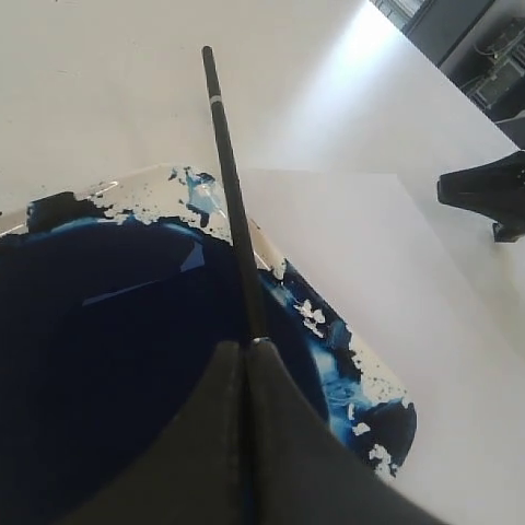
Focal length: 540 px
What's the lateral misalignment of the brush at (230, 176) relative to the jaws (cm)? Number only. Positive means right.
Answer:
-0.8
How far is the brush at (230, 176) beyond where the jaws currently end, along the gripper axis (cm)? Number only.
Answer:
28.4
